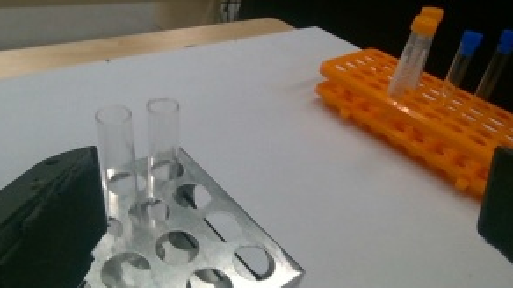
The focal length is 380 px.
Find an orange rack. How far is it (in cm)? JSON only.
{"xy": [448, 129], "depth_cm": 35.6}
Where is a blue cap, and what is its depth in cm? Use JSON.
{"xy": [510, 37], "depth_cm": 36.4}
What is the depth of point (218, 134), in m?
0.365
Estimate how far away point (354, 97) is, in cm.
43.7
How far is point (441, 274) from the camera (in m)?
0.279
